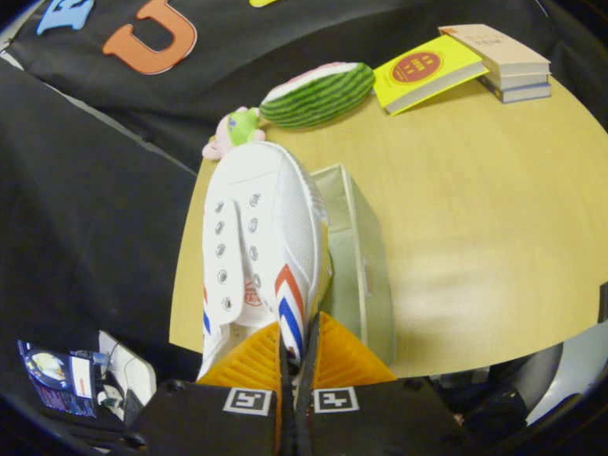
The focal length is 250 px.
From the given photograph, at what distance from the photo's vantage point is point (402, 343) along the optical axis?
313 millimetres

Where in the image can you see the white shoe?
(264, 239)

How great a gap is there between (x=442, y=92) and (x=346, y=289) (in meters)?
0.56

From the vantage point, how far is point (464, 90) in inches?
16.54

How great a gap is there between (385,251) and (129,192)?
937mm

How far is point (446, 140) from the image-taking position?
0.41 metres

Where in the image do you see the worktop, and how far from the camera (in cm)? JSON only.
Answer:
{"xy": [492, 208], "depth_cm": 32.0}

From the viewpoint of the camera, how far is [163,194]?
36.89 inches

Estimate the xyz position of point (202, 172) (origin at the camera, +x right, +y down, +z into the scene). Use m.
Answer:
(-0.337, -0.208, 0.772)

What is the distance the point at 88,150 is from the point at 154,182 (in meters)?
0.34

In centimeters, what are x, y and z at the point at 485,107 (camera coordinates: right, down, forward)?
(40.6, -29.8, 37.9)

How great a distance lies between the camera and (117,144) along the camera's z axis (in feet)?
2.36

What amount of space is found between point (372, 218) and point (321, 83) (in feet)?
1.15

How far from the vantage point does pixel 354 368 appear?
0.293ft

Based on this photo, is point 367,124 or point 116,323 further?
point 116,323

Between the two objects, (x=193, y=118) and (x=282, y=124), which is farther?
(x=193, y=118)

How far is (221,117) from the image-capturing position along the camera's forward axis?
75.9 centimetres

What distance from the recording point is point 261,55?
21.59 inches

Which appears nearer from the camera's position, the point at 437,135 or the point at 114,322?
the point at 437,135
